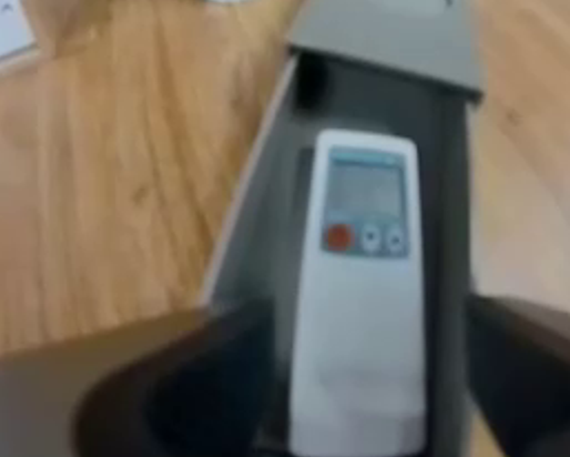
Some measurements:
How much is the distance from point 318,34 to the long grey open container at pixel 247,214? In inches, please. 4 in.
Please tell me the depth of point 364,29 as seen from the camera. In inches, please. 7 in.
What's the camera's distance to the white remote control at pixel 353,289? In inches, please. 6 in.
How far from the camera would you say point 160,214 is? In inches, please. 8 in.
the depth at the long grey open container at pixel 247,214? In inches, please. 6 in.
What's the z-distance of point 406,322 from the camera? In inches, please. 6 in.
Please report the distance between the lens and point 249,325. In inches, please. 3 in.
